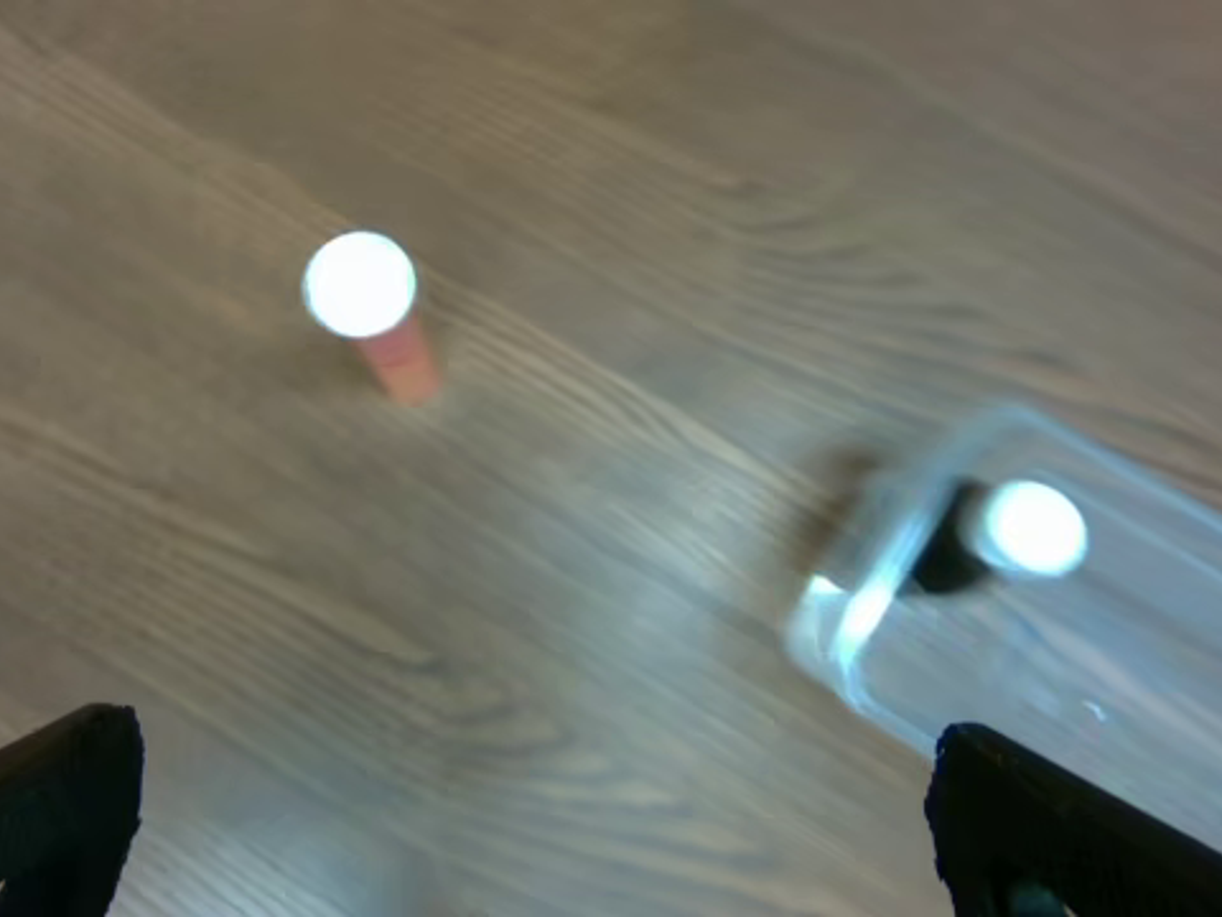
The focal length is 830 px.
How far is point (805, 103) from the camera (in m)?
0.426
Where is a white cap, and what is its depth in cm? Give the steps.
Position in the image: (362, 271)
Edge pixels: (321, 324), (398, 246)
Apparent size = sqrt((398 - 321)**2 + (324 - 246)**2) = 110 px
Actual size ~ 3.6 cm
Depth = focal length * actual size / apparent size = 830 * 3.6 / 110 = 27.2 cm
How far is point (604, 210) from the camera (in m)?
0.416
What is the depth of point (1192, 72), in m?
0.432
